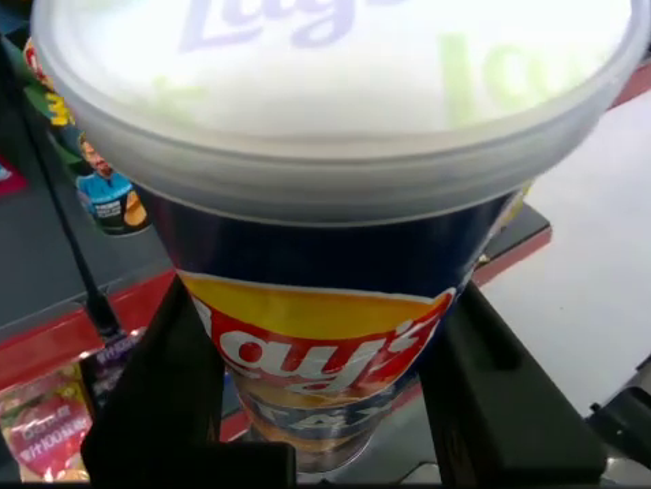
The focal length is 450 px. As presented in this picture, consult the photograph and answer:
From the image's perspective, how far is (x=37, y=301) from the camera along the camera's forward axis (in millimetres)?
312

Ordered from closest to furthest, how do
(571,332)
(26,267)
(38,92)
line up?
(38,92) → (26,267) → (571,332)

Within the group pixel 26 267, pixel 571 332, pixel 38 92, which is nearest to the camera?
pixel 38 92

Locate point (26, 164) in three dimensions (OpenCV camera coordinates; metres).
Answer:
(-0.291, -0.078, 0.406)

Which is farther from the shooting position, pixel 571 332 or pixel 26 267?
pixel 571 332

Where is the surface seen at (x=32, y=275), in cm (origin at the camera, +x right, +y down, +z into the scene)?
(-23.2, 2.4, 32.8)

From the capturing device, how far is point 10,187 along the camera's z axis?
385mm

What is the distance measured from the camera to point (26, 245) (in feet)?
1.139

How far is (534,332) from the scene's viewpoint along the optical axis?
1424mm

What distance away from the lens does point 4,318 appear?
0.986 feet

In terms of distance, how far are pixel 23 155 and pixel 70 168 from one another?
0.479 ft

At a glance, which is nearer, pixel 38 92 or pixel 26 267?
pixel 38 92

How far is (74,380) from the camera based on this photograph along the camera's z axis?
2.114ft

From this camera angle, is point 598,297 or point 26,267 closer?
point 26,267

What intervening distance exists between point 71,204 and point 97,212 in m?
0.059

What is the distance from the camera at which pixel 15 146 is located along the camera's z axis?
16.39 inches

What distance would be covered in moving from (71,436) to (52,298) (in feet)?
1.307

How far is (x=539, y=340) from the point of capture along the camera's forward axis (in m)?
1.416

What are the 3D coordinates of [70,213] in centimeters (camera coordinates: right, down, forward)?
(-22.7, -2.7, 37.4)

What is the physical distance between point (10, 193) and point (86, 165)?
14.0cm

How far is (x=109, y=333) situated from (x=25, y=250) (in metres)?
0.104

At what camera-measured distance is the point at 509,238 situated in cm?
99.6

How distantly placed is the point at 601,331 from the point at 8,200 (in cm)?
157.6
